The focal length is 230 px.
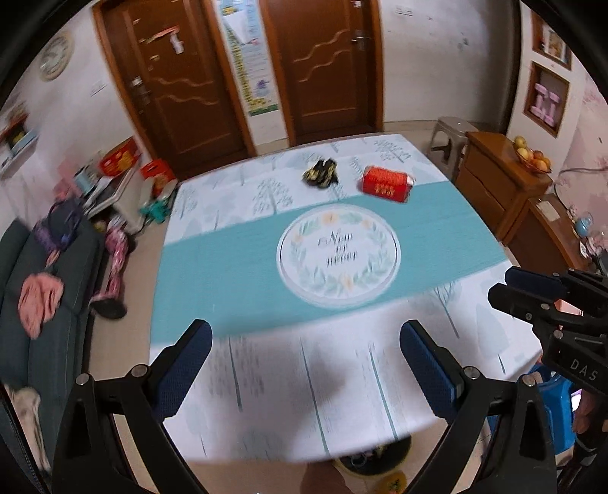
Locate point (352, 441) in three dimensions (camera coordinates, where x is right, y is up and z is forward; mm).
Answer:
(60, -221, 213)

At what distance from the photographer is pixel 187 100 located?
147.0 centimetres

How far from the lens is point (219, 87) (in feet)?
4.819

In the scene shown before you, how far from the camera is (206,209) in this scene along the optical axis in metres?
0.497

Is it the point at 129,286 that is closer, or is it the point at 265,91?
the point at 129,286

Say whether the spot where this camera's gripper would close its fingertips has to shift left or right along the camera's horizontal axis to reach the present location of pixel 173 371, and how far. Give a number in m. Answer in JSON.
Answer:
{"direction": "left", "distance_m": 0.050}

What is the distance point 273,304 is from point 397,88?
2.219m

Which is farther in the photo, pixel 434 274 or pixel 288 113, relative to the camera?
pixel 288 113

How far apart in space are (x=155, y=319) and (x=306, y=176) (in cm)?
40.8

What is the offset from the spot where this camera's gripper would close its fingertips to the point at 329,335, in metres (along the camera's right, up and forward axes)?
(0.036, -0.070, 0.170)

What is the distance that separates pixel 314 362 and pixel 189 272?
0.276 m

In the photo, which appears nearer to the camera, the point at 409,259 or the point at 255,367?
the point at 255,367

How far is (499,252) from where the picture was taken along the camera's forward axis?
0.320m

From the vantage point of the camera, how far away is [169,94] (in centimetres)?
136.5

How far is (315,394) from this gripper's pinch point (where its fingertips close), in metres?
0.187

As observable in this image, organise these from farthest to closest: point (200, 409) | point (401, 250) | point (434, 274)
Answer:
point (401, 250) > point (434, 274) > point (200, 409)

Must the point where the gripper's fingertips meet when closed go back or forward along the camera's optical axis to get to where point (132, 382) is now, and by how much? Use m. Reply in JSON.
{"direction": "back", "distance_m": 0.073}

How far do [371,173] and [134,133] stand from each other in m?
2.025

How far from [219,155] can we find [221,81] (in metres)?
0.719

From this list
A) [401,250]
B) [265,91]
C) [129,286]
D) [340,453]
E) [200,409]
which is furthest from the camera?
[265,91]

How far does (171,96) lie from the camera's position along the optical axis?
139.1 centimetres

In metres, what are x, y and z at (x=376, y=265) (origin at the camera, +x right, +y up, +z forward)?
(0.115, -0.012, 0.352)

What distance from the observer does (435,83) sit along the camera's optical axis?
1529mm

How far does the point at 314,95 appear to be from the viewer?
1.715 meters

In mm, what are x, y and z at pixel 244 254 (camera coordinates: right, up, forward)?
(-103, 6, 403)

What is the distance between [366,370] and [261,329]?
15.5cm

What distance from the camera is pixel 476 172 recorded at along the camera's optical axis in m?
1.015
